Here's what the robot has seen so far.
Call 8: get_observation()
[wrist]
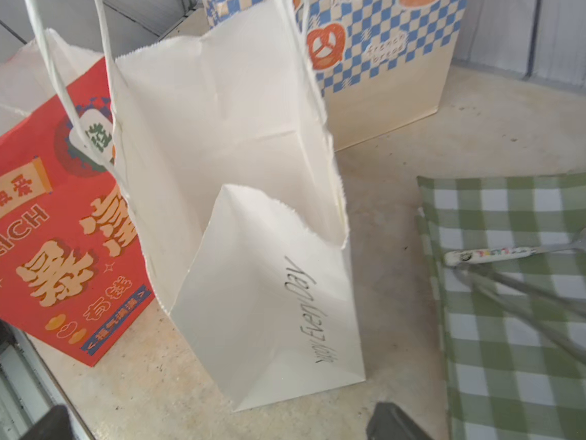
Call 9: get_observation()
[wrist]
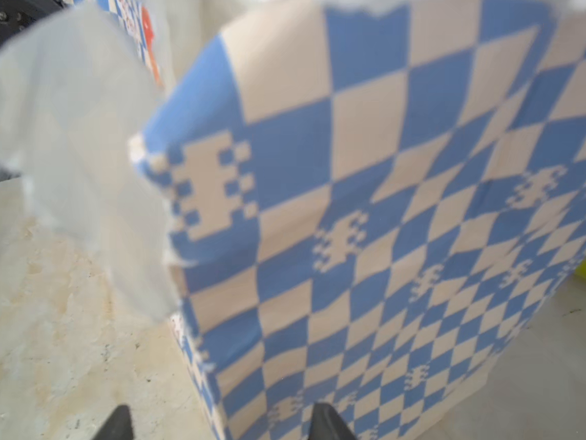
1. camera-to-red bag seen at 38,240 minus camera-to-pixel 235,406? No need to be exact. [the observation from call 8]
-8 cm
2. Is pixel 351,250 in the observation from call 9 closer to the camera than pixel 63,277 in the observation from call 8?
Yes
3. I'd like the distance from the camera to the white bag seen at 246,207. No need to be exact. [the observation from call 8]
17 cm
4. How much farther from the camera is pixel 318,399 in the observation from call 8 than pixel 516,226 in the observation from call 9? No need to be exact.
24 cm
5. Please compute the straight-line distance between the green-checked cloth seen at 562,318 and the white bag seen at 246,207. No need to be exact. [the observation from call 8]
34 cm
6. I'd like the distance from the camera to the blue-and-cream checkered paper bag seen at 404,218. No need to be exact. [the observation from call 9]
8 cm
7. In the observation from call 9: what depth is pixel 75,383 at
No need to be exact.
27 cm
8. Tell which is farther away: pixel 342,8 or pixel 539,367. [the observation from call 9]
Pixel 539,367
